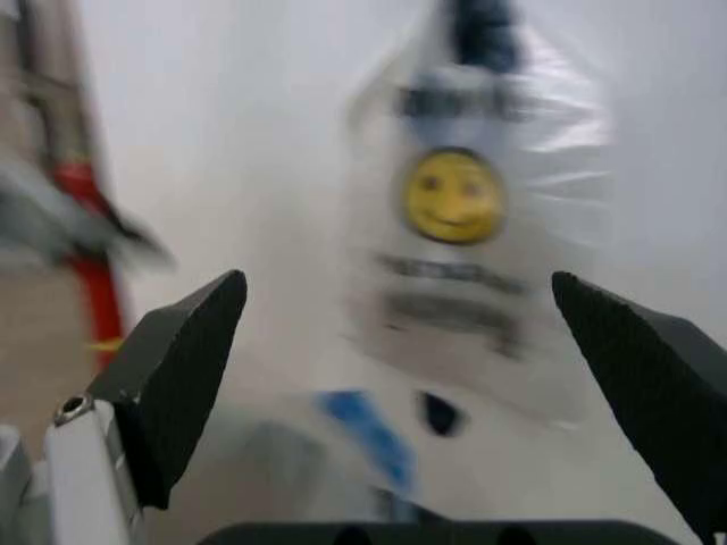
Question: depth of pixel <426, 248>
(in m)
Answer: 0.453

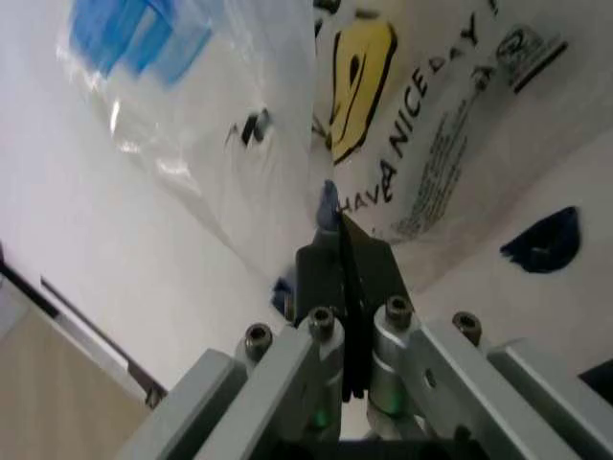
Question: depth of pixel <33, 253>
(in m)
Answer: 0.728

